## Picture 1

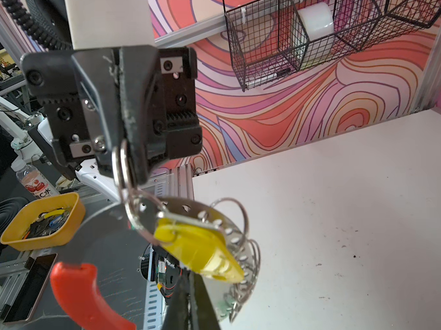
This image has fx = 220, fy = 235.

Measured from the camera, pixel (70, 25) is 11.3 centimeters away.
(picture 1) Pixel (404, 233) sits 48.8 centimeters from the camera.
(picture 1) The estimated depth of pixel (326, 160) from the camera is 65.6 centimeters.
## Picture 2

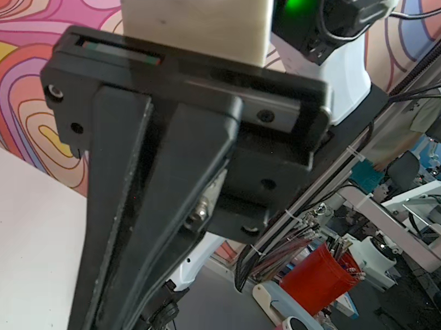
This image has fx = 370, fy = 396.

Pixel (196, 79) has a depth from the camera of 13.0 centimeters.
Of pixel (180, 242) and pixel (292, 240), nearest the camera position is pixel (180, 242).
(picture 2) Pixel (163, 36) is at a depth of 13.2 centimeters.
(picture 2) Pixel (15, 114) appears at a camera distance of 71.4 centimeters.
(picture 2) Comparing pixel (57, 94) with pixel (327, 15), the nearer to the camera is pixel (57, 94).
